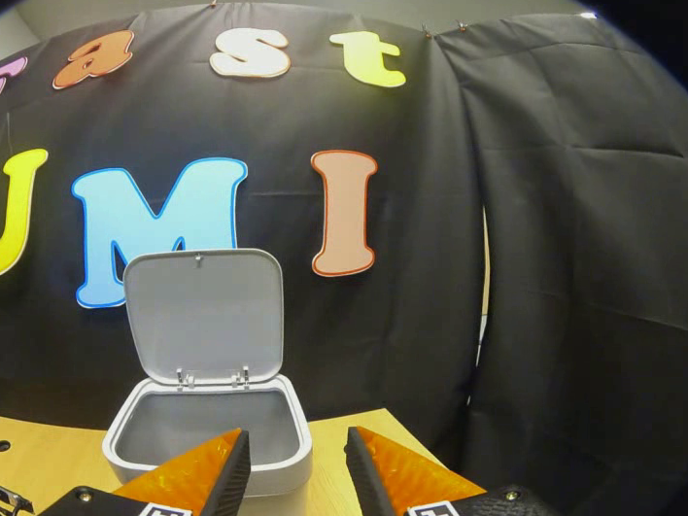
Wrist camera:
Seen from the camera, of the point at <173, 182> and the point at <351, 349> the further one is the point at <351, 349>.
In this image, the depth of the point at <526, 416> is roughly 520 mm.
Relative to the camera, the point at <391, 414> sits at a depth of 732 mm.
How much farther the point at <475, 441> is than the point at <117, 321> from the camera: 160 mm.
